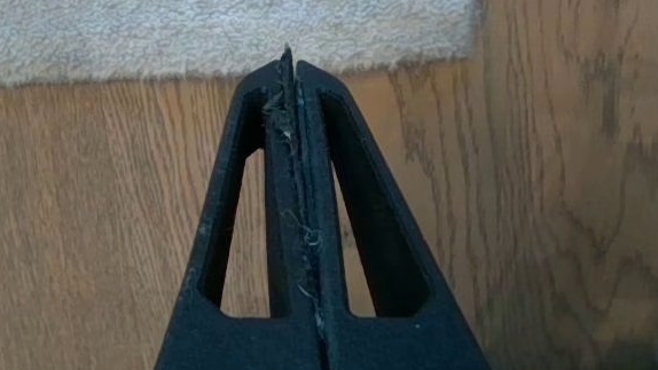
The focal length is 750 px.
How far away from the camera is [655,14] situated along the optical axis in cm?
47.3

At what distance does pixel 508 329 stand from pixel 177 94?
304 millimetres

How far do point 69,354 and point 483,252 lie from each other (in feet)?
1.03

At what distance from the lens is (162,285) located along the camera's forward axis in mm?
529

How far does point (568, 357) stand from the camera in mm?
596

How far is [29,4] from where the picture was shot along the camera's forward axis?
0.42 meters

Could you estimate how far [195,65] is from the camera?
1.445 feet

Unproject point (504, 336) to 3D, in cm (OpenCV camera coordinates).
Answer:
(12.7, 11.2, 58.2)

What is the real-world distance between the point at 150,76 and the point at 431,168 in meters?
0.20

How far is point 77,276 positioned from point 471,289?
0.28 m

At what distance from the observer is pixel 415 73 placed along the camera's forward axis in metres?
0.48

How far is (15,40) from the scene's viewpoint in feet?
1.40

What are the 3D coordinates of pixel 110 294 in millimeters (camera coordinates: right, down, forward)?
(-161, 81, 529)

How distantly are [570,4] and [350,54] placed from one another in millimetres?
139

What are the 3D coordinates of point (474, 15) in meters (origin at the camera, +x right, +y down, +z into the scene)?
(0.086, -0.103, 0.458)

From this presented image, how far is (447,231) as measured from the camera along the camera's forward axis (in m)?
0.54

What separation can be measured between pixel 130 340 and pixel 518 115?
1.052 feet

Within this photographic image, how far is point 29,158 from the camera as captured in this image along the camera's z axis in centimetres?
47.2
